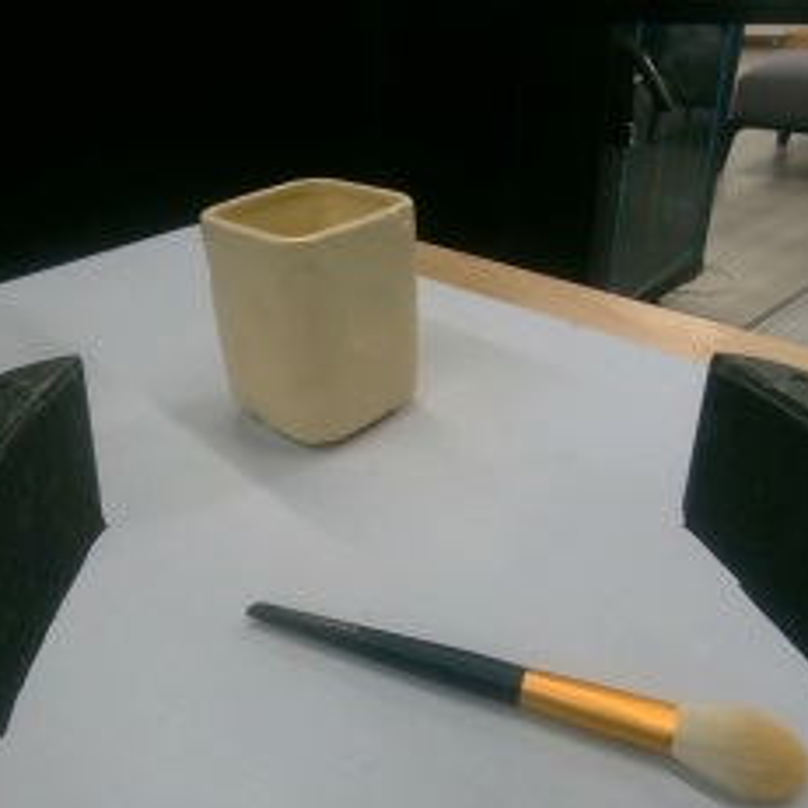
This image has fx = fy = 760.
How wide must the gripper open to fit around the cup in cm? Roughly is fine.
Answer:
10
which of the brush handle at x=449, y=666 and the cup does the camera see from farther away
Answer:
cup
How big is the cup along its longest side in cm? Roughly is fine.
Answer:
14
